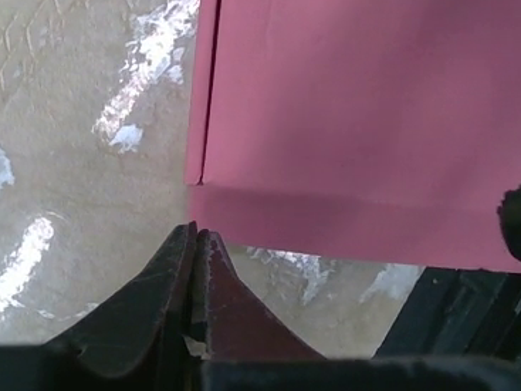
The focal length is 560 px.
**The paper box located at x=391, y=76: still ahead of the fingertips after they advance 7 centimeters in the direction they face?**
no

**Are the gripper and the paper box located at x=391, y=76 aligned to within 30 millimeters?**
no

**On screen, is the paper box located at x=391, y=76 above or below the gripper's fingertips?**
above

